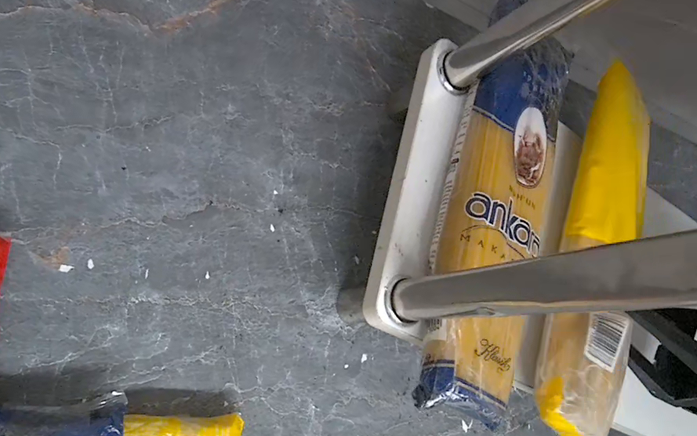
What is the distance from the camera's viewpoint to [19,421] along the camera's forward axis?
242 millimetres

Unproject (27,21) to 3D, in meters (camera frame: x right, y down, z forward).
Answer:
(-0.192, -0.109, 0.306)

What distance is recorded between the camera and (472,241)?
336mm

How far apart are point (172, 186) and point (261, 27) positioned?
13.3cm

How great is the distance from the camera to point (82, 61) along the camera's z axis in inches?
12.57

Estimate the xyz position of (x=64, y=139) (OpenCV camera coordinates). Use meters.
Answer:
(-0.171, -0.044, 0.304)

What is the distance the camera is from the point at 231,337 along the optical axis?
0.338 meters

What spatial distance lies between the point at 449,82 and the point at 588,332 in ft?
0.617

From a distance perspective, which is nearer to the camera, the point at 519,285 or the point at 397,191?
the point at 519,285

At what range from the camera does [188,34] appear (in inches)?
14.28

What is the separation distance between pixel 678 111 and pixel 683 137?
0.107ft

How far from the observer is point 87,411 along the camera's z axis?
0.262 m

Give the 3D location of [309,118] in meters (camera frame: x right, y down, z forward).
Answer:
(-0.032, -0.067, 0.403)

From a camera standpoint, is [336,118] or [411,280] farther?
[336,118]

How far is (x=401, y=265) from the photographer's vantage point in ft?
1.122

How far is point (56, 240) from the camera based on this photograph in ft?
0.953

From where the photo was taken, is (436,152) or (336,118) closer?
(436,152)

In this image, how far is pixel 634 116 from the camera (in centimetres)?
46.1

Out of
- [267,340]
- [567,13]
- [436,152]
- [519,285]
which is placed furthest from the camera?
[436,152]

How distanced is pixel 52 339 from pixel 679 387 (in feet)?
1.410

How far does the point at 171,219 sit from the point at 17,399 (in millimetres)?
133

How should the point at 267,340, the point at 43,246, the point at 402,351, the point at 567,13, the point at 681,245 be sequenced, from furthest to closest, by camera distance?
the point at 402,351, the point at 267,340, the point at 567,13, the point at 43,246, the point at 681,245

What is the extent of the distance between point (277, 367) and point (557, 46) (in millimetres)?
296
